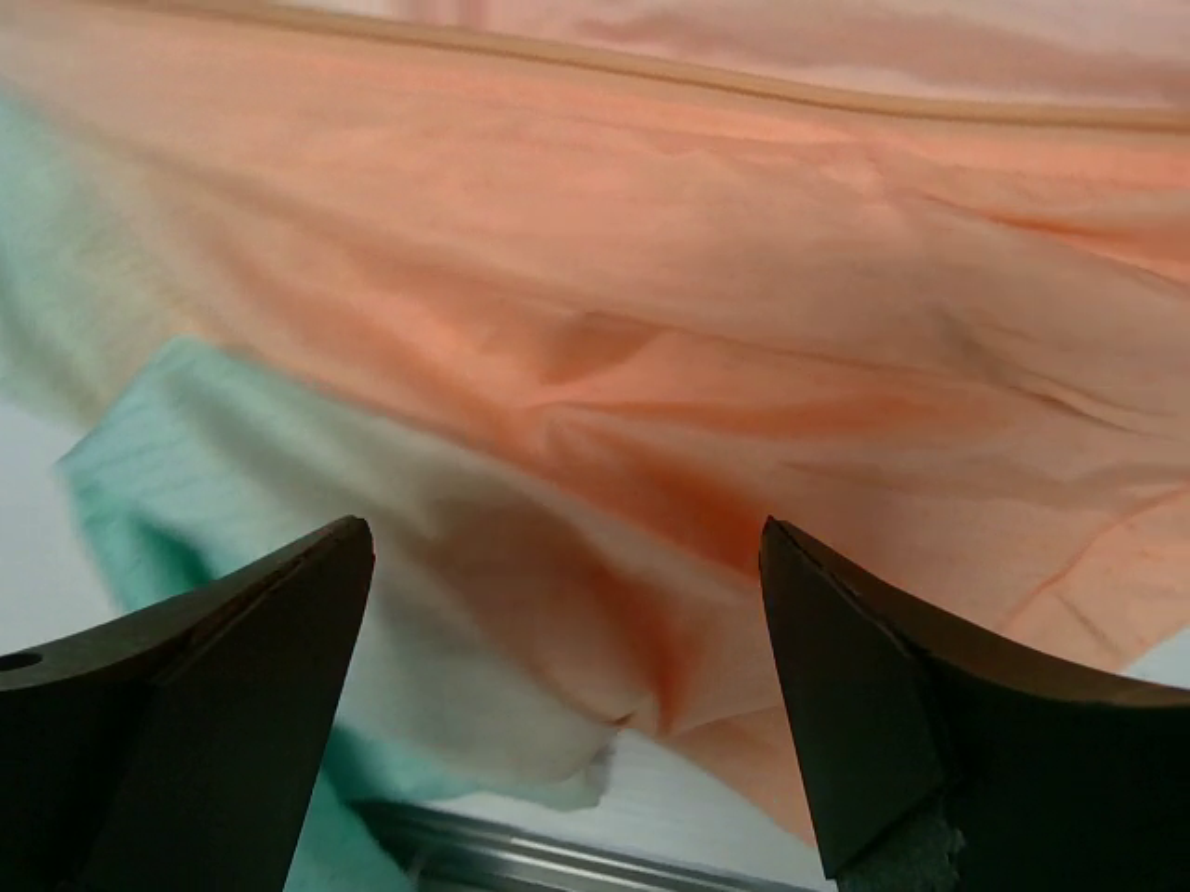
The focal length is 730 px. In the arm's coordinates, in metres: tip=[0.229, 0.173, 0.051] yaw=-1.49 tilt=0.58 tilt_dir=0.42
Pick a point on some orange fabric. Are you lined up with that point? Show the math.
Orange fabric: at (709, 311)
Where the gripper would land: (602, 473)
Error right in the picture ≈ 0.024 m
Error up in the picture ≈ 0.042 m
Picture right, in the arm's axes = (cos(yaw), sin(yaw)) = (cos(-1.49), sin(-1.49)) = (0.081, -0.997)
Picture up, in the arm's axes = (-sin(yaw), cos(yaw)) = (0.997, 0.081)
Move = error right × picture right + error up × picture up = 0.024 × (0.081, -0.997) + 0.042 × (0.997, 0.081) = (0.044, -0.021) m
New position = tip + move = (0.229, 0.173) + (0.044, -0.021) = (0.273, 0.152) m
Length of the move = √(0.044² + (-0.021)²) = 0.049 m
Lined up (within 0.02 m)? 0.049 ≥ 0.02, so no
